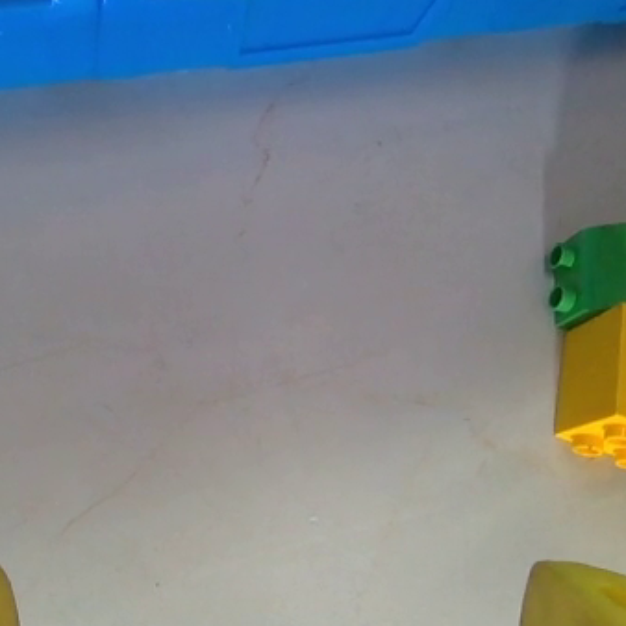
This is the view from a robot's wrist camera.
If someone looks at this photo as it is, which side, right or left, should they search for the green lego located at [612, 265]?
right
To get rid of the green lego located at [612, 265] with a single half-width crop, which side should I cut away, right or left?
right
